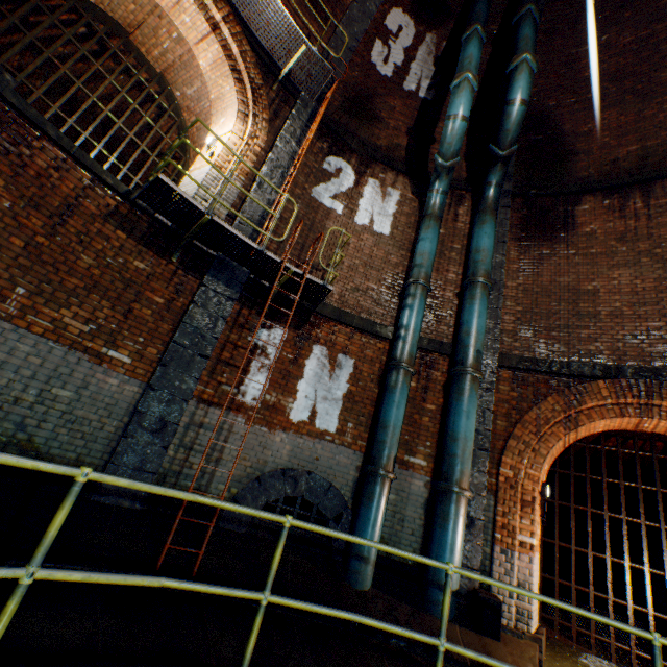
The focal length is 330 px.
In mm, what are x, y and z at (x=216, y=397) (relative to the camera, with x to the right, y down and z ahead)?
(-2063, 1128, 5867)

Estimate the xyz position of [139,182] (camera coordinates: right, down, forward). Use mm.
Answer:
(-4795, -3715, 8227)

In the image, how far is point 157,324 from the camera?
5.55 metres

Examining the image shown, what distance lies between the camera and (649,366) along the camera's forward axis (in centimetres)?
607

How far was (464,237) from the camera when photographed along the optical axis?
8.60 m

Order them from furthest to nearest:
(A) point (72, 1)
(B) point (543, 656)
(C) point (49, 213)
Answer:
(A) point (72, 1)
(B) point (543, 656)
(C) point (49, 213)

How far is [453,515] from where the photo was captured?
17.8ft

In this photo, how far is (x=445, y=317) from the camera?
25.1 ft

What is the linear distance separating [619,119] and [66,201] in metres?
12.4

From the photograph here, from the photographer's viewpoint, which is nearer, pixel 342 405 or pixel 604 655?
pixel 342 405

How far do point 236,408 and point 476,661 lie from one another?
4.80 m

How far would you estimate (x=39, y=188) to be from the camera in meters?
4.54

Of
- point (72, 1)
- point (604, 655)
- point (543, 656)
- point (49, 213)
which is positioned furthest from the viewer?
point (604, 655)

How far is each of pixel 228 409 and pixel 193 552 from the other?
2143mm

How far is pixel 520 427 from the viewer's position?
6250 millimetres

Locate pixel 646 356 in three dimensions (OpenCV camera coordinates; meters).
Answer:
(5.78, 0.43, 6.16)

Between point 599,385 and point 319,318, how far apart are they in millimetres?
5464

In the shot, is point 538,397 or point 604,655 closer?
point 538,397

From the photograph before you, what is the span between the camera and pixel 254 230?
22.1ft

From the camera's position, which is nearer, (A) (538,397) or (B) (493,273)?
(A) (538,397)

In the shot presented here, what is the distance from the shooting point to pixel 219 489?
5.54 metres

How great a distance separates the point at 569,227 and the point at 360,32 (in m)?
7.66

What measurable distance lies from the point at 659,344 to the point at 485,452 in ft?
12.4
